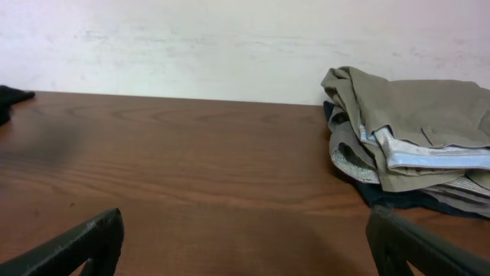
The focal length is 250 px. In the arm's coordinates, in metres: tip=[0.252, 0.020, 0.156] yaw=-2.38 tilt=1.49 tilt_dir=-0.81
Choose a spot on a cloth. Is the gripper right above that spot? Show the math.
Cloth: at (434, 112)
Where the gripper would land: below the picture
Gap right in the picture ≈ 0.301 m
Gap up in the picture ≈ 0.294 m
Picture right, in the arm's axes = (cos(yaw), sin(yaw)) = (cos(-2.38), sin(-2.38)) = (-0.724, -0.690)
Picture up, in the arm's axes = (-sin(yaw), cos(yaw)) = (0.690, -0.724)
Move = gap right · picture right + gap up · picture up = 0.301 · (-0.724, -0.690) + 0.294 · (0.690, -0.724) = (-0.015, -0.421) m
Goal = tip + move = (0.252, 0.020) + (-0.015, -0.421) = (0.237, -0.401) m
Distance to move = √((-0.015)² + (-0.421)²) = 0.421 m
Lined up (within 0.02 m)? 0.421 ≥ 0.02, so no
